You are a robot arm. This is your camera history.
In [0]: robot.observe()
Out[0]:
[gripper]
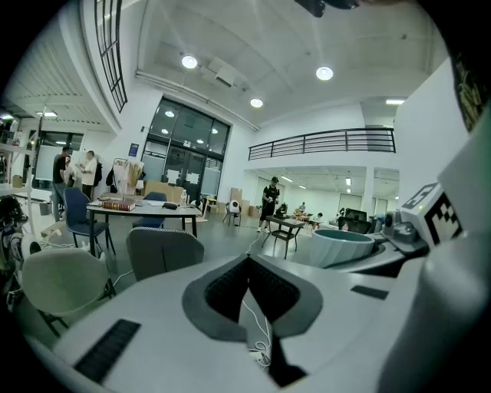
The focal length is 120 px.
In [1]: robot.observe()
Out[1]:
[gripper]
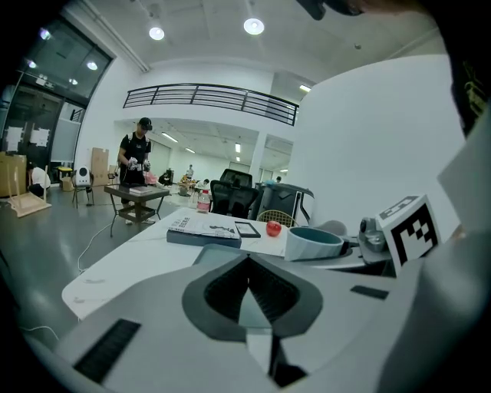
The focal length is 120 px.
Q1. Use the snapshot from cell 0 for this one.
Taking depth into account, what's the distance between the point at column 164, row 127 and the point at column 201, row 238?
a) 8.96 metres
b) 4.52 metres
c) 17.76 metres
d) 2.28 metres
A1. b) 4.52 metres

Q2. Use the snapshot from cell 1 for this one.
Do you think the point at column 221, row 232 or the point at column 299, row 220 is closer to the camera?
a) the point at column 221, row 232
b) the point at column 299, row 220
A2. a) the point at column 221, row 232

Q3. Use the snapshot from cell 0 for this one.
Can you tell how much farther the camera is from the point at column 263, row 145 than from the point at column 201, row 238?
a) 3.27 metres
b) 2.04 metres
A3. a) 3.27 metres

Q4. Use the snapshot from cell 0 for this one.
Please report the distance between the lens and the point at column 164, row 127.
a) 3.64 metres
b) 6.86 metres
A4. a) 3.64 metres

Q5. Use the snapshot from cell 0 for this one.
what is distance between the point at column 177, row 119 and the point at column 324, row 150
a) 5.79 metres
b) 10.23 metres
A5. a) 5.79 metres

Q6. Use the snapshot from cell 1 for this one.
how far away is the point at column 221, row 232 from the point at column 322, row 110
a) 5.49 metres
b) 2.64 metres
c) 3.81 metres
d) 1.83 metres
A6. b) 2.64 metres

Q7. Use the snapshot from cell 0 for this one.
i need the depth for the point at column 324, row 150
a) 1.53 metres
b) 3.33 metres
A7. b) 3.33 metres

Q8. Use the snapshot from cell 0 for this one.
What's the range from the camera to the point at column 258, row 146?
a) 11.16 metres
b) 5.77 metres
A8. b) 5.77 metres

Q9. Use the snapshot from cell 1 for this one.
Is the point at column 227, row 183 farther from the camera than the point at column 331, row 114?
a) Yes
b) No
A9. b) No

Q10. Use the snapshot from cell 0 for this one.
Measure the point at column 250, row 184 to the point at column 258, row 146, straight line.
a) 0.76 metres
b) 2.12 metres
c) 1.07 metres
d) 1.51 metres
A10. b) 2.12 metres

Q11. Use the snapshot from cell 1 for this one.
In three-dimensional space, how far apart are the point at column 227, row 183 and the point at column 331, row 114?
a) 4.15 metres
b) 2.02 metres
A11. b) 2.02 metres

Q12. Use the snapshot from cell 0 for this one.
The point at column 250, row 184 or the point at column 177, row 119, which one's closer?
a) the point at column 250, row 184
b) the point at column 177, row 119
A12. b) the point at column 177, row 119

